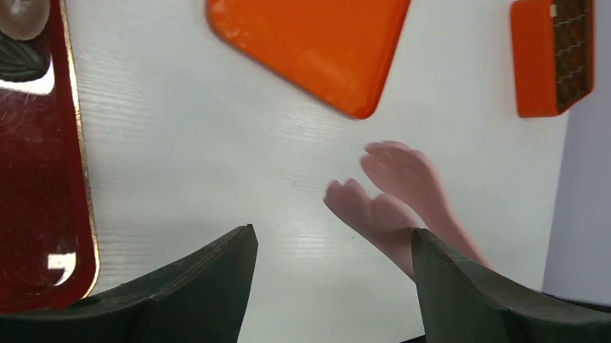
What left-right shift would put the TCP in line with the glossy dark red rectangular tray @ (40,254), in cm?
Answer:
left by 18.5
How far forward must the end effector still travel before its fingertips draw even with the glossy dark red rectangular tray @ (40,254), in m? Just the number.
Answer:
0.029
